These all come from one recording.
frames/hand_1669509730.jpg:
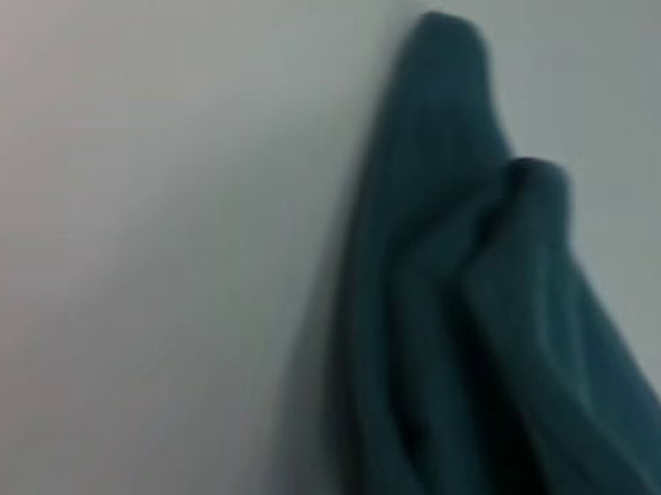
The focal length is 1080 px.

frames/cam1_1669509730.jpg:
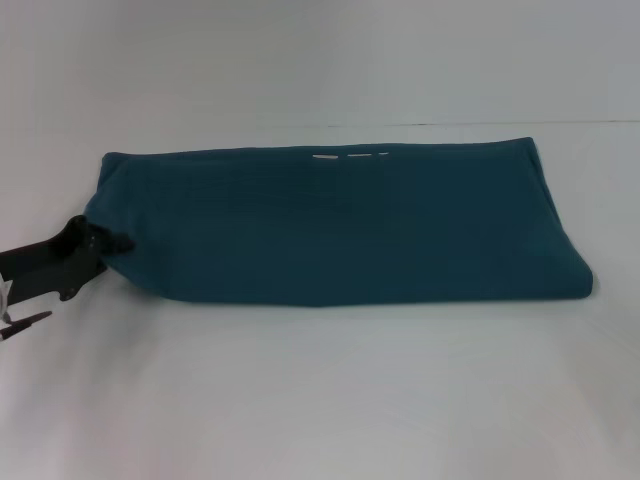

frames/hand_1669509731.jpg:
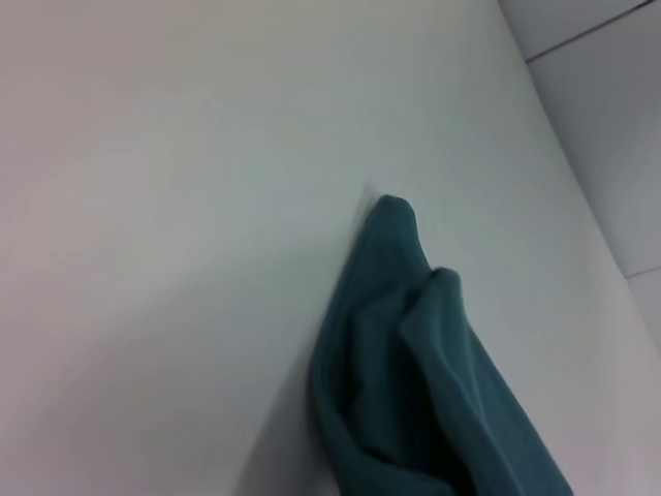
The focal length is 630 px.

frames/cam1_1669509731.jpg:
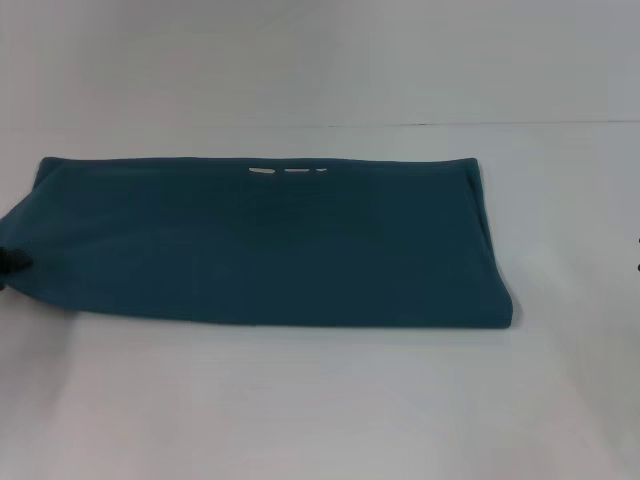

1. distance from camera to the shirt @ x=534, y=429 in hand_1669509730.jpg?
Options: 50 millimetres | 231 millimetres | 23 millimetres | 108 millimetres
231 millimetres
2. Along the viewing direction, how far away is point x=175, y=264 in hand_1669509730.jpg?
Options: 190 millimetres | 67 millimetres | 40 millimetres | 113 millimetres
190 millimetres
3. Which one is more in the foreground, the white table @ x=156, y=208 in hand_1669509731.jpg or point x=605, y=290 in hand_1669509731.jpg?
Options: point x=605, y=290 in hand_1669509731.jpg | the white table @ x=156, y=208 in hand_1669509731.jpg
the white table @ x=156, y=208 in hand_1669509731.jpg
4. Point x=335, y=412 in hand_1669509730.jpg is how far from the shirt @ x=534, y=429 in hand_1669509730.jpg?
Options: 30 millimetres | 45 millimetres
45 millimetres
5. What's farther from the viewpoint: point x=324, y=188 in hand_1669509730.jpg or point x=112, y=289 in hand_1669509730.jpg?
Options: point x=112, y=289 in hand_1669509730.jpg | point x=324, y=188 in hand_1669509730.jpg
point x=324, y=188 in hand_1669509730.jpg
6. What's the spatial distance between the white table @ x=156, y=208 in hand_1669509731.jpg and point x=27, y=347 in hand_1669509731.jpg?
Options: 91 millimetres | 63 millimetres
63 millimetres
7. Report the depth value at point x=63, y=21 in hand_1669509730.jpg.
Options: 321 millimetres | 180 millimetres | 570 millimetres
180 millimetres
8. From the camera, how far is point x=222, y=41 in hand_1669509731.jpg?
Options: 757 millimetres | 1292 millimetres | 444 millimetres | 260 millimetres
260 millimetres
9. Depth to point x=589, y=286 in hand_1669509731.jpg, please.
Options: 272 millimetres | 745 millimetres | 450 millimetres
745 millimetres
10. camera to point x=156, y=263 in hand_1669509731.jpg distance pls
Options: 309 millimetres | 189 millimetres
189 millimetres
